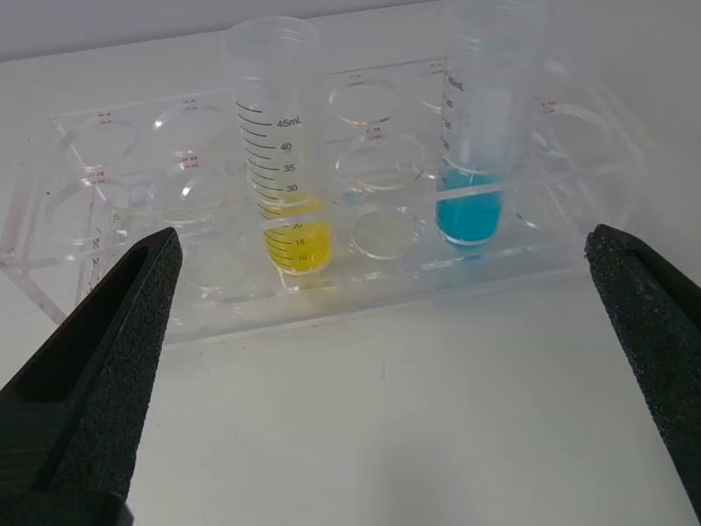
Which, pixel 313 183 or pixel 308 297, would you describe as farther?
pixel 308 297

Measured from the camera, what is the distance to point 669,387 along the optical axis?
0.290 ft

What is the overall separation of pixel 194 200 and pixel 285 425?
13.7 centimetres

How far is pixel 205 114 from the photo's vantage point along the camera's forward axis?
0.328 m

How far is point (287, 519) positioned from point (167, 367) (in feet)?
0.280

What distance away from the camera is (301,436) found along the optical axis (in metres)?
0.213

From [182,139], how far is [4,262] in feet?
0.392

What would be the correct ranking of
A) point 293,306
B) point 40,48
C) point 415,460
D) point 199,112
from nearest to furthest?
point 415,460 < point 293,306 < point 199,112 < point 40,48

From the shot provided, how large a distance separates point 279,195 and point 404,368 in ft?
0.320

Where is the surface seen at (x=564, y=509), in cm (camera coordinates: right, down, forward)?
(8.1, 9.4, 19.5)

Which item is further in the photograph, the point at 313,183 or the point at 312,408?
the point at 312,408

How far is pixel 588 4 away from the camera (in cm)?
39.3

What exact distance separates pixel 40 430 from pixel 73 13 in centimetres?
37.9

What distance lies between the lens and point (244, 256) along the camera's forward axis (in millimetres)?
257

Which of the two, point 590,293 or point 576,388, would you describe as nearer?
point 576,388

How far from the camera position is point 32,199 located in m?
0.291

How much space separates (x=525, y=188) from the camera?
284 millimetres

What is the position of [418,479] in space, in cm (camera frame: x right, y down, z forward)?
(2.7, 8.5, 20.3)

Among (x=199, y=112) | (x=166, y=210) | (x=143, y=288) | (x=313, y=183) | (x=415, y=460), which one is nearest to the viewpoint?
(x=143, y=288)

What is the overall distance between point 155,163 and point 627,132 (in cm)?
28.3

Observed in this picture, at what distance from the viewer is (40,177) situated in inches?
11.77

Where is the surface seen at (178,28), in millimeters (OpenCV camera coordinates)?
(-127, -173, 376)

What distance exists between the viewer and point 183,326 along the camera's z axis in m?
0.241
